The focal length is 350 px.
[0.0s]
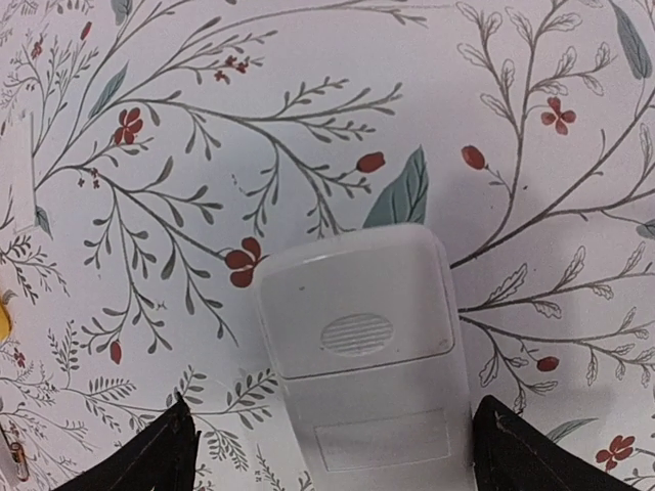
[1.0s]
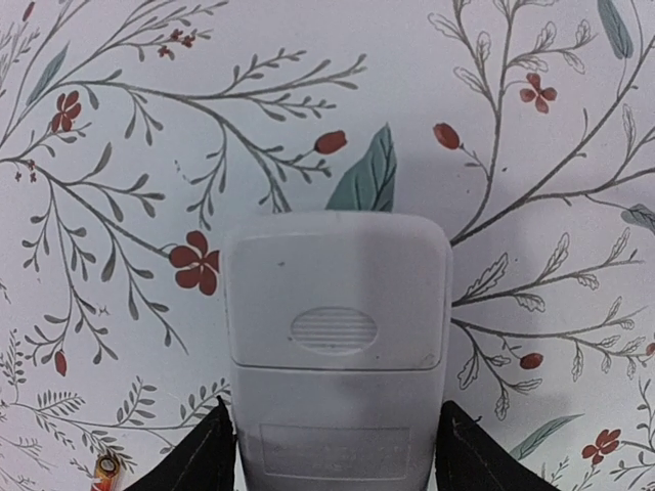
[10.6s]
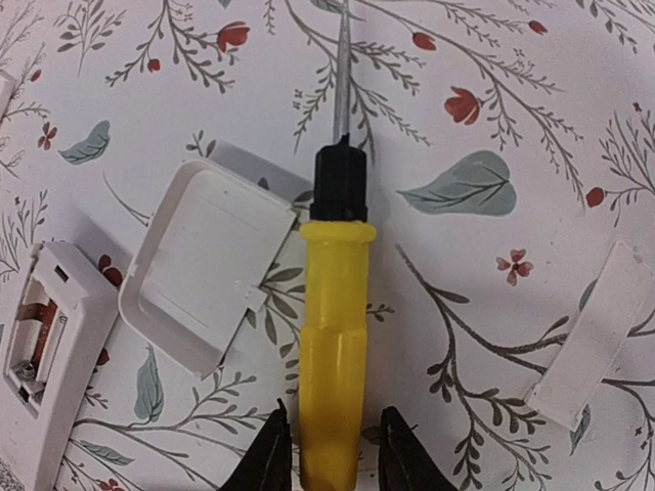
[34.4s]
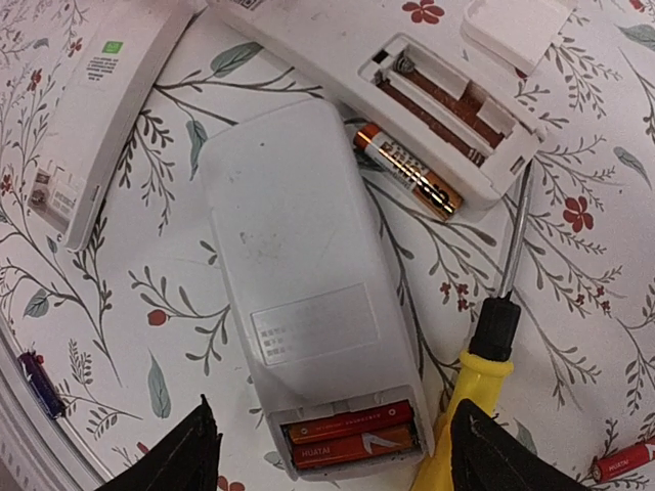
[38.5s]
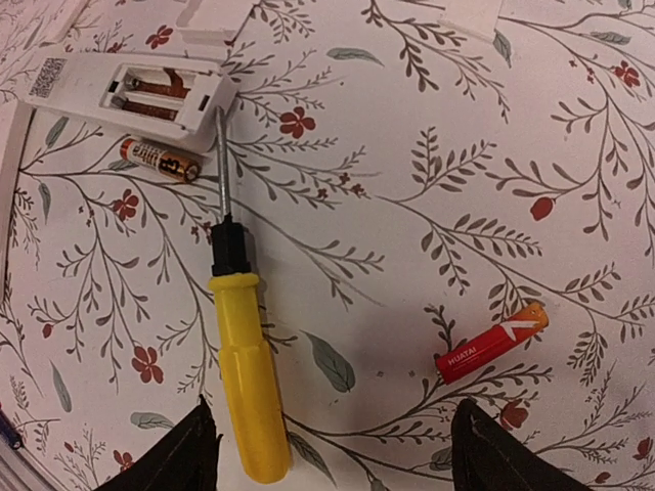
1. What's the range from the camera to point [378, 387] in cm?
11.9 cm
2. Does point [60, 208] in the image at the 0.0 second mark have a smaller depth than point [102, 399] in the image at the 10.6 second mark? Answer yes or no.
No
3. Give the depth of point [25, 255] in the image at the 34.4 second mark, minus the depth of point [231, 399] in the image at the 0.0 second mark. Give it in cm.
3.9 cm
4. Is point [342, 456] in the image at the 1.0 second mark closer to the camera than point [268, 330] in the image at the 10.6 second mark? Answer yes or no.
Yes
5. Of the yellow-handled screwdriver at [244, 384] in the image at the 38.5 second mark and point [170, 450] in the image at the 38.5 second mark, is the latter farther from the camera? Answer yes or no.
No
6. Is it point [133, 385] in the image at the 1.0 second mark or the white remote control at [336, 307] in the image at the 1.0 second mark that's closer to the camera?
The white remote control at [336, 307] in the image at the 1.0 second mark
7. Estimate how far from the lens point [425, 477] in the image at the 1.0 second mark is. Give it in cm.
7.8 cm
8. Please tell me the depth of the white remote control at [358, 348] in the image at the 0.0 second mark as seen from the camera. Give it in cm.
8.2 cm
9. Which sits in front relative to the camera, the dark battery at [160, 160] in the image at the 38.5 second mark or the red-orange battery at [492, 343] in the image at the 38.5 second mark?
The red-orange battery
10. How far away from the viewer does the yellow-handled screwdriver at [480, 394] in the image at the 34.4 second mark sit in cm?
9.7 cm
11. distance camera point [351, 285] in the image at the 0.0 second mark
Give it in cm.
8.0 cm
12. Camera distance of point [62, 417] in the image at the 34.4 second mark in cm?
14.4 cm
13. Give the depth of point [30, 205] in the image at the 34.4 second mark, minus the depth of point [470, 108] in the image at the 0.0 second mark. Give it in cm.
4.7 cm
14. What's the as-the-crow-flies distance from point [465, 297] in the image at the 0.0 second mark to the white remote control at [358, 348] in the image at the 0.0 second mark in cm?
3.8 cm
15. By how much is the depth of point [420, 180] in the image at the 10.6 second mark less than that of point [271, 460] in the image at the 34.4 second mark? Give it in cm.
2.8 cm
